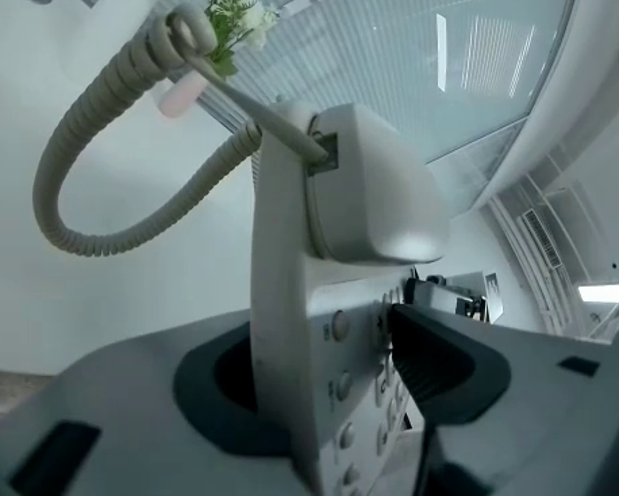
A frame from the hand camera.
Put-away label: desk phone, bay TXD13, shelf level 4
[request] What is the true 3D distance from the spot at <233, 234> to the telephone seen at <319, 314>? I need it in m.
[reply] 0.446 metres.
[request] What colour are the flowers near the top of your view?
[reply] White
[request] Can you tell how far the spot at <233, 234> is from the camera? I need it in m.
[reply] 0.464 metres.
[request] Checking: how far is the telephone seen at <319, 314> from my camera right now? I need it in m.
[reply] 0.058 metres.
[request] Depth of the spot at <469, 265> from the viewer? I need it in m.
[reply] 2.483 metres.
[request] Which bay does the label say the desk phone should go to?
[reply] The desk phone should go to bay TXD13.
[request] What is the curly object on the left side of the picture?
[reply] A coiled phone cord
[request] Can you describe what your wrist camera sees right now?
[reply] A pale telephone with a coiled cord is between my gripper's two fingers, its buttons facing to the right. Behind it are a white surface, some white flowers with green leaves, and a large glassy panel with fine stripes. The room looks bright and mostly white, with a light on the right.
